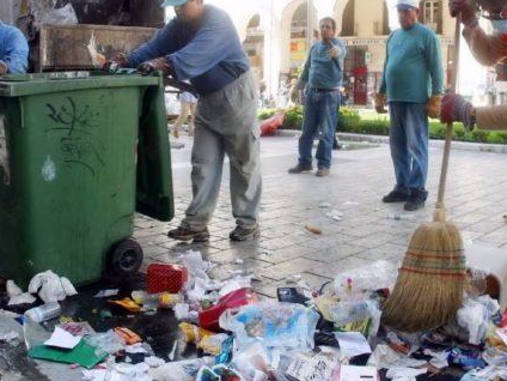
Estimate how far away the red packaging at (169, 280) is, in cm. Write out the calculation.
Opposite edges: (146, 278), (187, 278)
True size ≈ 21.1 cm
Size in the image = 187 - 146 = 41 px
Focal length ≈ 710 px
Depth = focal length × true size / size in the image = 710 × 21.1 / 41 = 365.4 cm
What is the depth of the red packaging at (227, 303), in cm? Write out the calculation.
Opposite edges: (199, 326), (252, 290)
True size ≈ 28.6 cm
Size in the image = √((252 - 199)² + (326 - 290)²) = 64 px
Depth = focal length × true size / size in the image = 710 × 28.6 / 64 = 317.3 cm
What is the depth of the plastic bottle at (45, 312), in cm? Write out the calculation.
Opposite edges: (25, 315), (59, 303)
True size ≈ 16.8 cm
Size in the image = √((59 - 25)² + (315 - 303)²) = 36 px
Depth = focal length × true size / size in the image = 710 × 16.8 / 36 = 331.3 cm
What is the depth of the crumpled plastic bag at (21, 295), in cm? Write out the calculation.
Opposite edges: (7, 297), (35, 297)
True size ≈ 13.9 cm
Size in the image = 35 - 7 = 28 px
Depth = focal length × true size / size in the image = 710 × 13.9 / 28 = 352.5 cm
